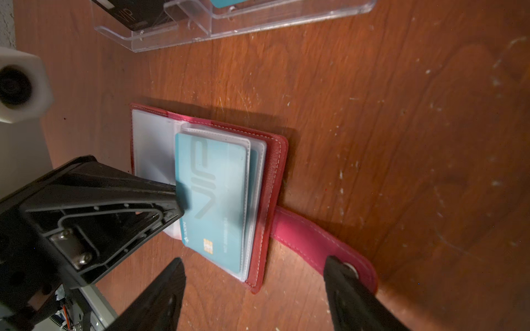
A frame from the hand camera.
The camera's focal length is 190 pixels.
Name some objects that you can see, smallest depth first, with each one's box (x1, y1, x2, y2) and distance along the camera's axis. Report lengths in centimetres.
1. red card holder: [130, 103, 288, 293]; 10.8 cm
2. light blue card: [175, 133, 247, 273]; 11.2 cm

